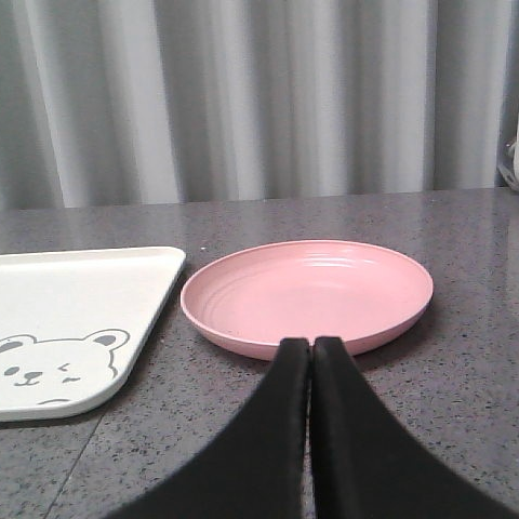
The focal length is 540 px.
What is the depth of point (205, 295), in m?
0.438
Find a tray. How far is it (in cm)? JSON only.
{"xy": [61, 321], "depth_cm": 42.8}
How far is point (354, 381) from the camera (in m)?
0.096
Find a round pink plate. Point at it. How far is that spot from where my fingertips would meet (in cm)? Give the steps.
Where the fingertips would meet: at (312, 378), depth ~ 12.0 cm
Round pink plate: at (357, 292), depth ~ 44.9 cm
Ahead = object depth - fingertip depth = 44.9 - 12.0 = 32.9 cm
Right of the fingertips ~ 3.8 cm
Down from the fingertips ~ 1.1 cm
Straight-line distance = sqrt(ahead**2 + right**2 + down**2) = sqrt(32.9**2 + 3.8**2 + 1.1**2) = 33.1 cm
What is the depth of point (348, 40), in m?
0.733
